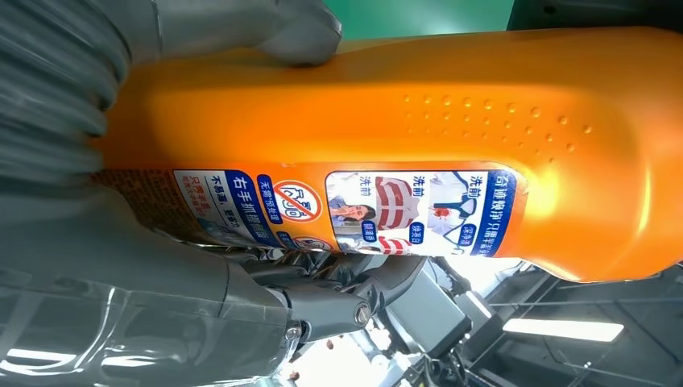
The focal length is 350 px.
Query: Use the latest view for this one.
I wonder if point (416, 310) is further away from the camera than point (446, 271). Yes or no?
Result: no
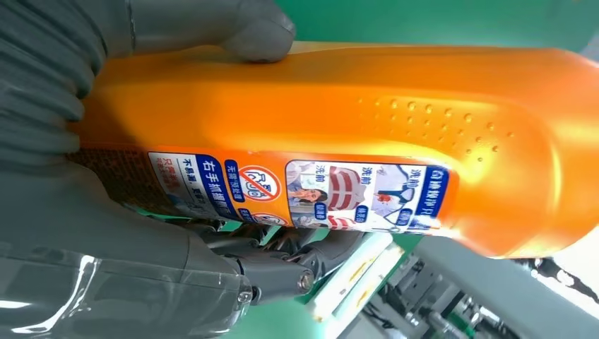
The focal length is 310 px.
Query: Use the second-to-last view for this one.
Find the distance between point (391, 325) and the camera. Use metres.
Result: It's roughly 1.61 meters from the lens.
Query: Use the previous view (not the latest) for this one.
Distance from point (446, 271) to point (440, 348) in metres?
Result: 0.41 meters or so.
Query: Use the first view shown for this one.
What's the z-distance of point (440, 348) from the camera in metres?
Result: The camera is 1.41 meters from point (440, 348).
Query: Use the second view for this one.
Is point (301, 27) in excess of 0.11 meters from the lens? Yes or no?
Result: yes
